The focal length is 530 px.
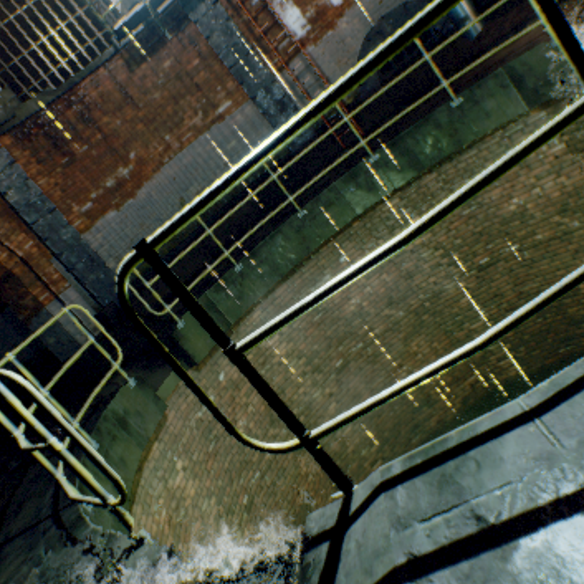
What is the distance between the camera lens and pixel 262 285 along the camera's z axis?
29.1ft

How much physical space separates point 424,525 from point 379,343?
27.4ft

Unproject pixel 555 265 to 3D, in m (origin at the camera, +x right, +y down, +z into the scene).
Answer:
(4.20, -0.42, 9.16)

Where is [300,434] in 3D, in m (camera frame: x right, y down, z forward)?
(0.02, 0.55, 2.05)

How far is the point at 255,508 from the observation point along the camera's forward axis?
796cm

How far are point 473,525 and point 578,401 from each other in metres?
0.52

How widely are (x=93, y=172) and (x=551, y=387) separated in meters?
10.9

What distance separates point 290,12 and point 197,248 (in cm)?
529

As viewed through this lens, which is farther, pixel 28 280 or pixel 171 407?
pixel 28 280

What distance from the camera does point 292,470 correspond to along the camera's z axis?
29.0ft

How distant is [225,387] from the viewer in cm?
844

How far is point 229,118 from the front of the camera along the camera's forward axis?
11.8 meters

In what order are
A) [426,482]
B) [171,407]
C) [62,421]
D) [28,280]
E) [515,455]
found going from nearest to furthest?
[515,455]
[426,482]
[62,421]
[171,407]
[28,280]

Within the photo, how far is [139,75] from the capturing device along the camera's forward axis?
11.3 m

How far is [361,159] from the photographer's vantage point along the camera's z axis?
900 cm

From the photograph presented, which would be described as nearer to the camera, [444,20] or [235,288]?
[235,288]

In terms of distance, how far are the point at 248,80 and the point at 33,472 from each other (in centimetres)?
898

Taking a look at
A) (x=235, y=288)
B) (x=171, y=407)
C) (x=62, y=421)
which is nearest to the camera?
(x=62, y=421)

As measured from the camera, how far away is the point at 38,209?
10186 mm

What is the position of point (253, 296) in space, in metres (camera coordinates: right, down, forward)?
(-0.69, 0.09, 8.80)

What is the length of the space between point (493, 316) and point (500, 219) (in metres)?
1.83

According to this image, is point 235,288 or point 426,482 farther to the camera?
point 235,288

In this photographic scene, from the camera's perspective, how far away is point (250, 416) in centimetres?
860
